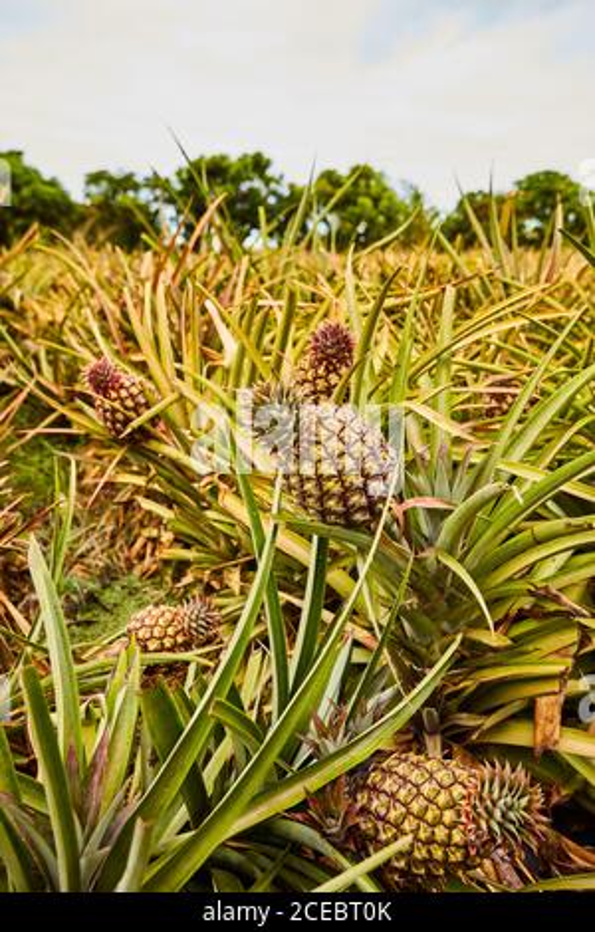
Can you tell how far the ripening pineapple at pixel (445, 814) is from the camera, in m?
1.447 meters.
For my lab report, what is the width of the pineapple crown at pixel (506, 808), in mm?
84 millimeters.
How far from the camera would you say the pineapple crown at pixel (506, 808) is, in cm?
152.1 centimeters.
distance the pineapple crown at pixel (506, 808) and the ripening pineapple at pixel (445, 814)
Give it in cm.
10.8 centimeters.
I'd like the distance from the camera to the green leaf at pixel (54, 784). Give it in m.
1.357 meters.
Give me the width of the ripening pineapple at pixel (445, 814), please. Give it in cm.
13.1 centimeters.
